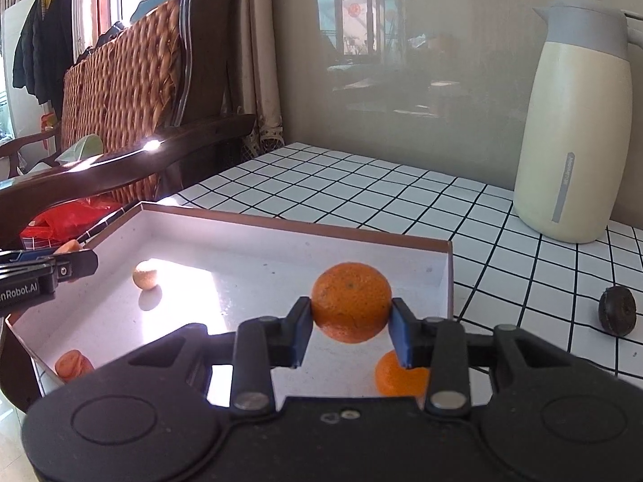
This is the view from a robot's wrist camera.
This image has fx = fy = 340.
Which way should the wrist shift in the image, right or left, to go from hovering above the orange fruit seen at (350, 297) to hovering above the dark round fruit seen at (618, 307)? Answer: right
Suppose a pointer is wrongly resting on the orange fruit seen at (350, 297) instead of the dark round fruit seen at (618, 307). To fix it, should it slide right or left in the picture? Answer: right
